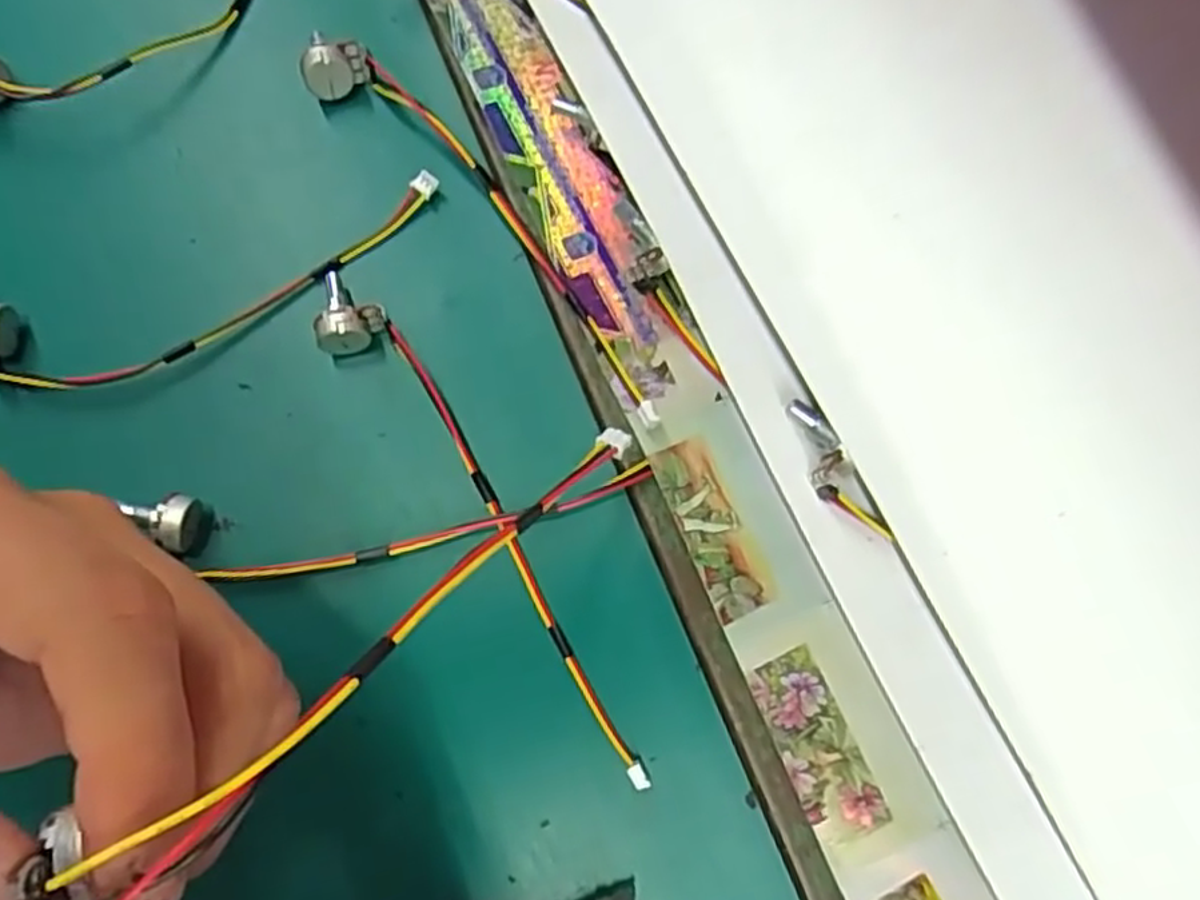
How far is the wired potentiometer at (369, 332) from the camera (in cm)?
25.8
